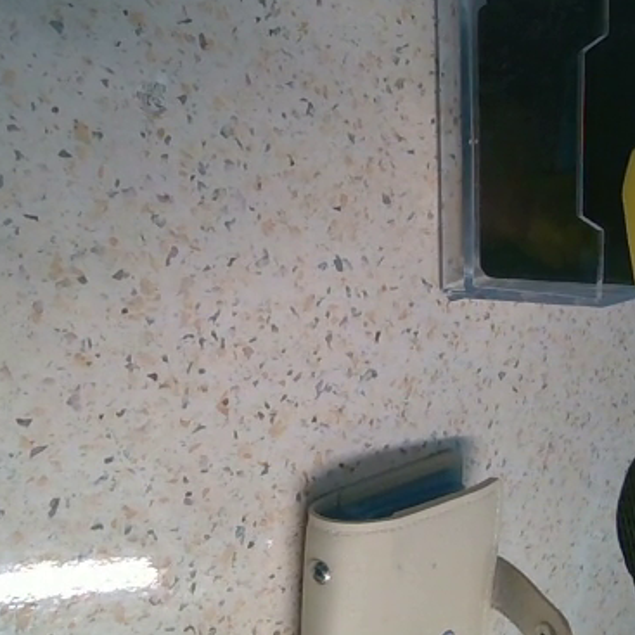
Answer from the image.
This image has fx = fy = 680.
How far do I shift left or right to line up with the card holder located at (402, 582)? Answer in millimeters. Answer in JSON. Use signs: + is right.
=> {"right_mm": 32}
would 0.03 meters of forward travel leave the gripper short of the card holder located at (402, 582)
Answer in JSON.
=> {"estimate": true}
